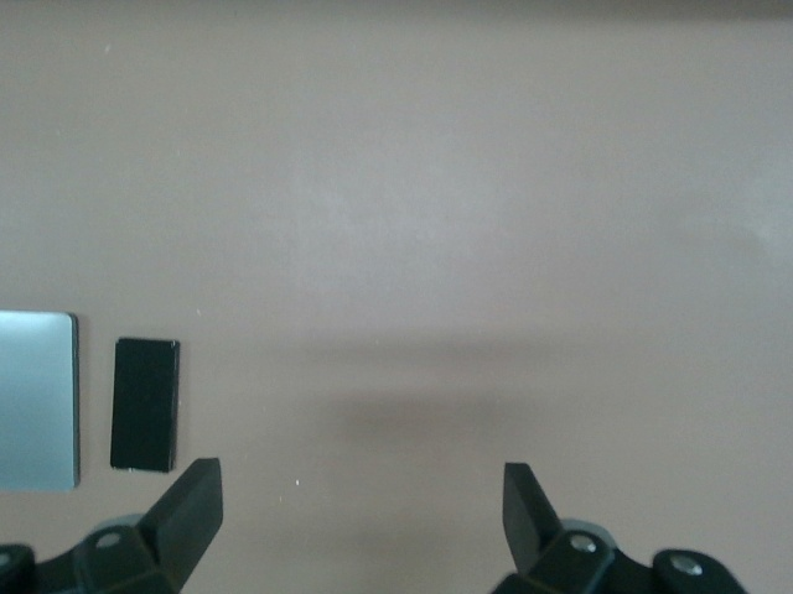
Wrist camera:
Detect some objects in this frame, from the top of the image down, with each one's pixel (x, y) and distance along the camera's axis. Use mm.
- silver laptop: [39, 359]; 553 mm
- black smartphone: [145, 395]; 560 mm

